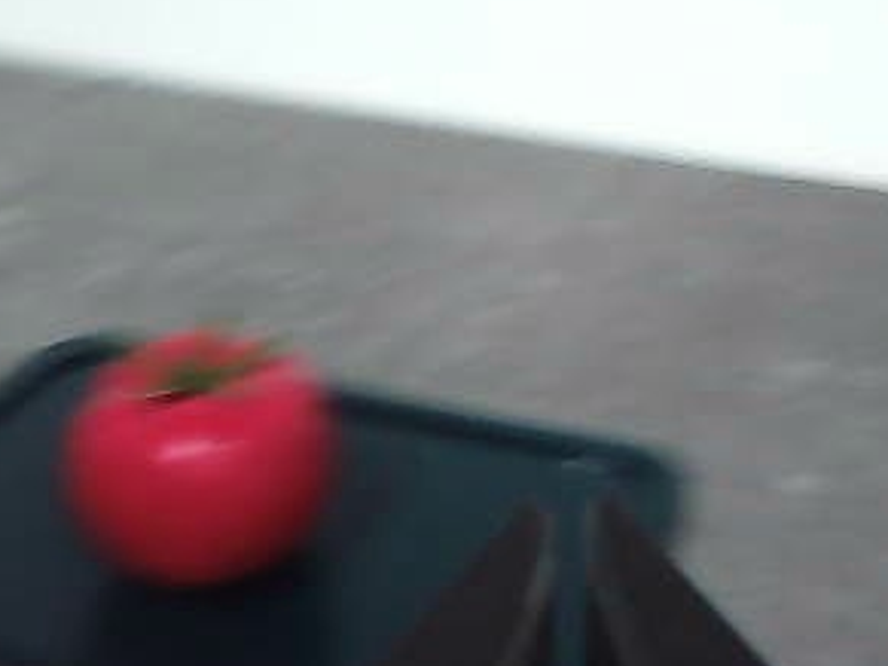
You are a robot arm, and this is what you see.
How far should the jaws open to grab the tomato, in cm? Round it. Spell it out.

eight centimetres

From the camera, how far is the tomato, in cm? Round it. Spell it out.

forty-one centimetres

